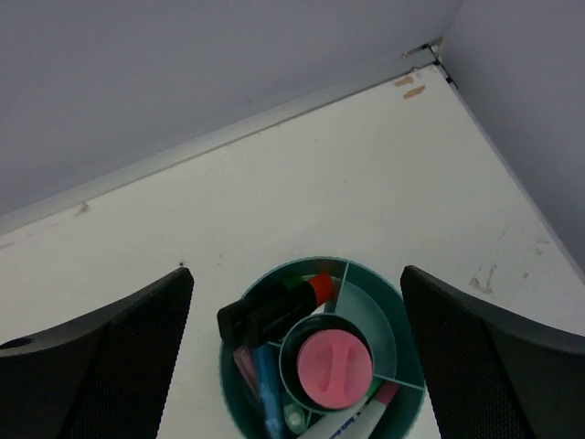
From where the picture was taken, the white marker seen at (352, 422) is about 267 millimetres away.
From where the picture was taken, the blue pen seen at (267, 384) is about 268 millimetres away.
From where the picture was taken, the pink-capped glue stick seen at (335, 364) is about 195 millimetres away.
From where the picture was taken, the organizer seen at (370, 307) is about 326 millimetres away.
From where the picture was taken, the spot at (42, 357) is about 63 millimetres away.
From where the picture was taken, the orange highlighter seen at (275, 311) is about 260 millimetres away.
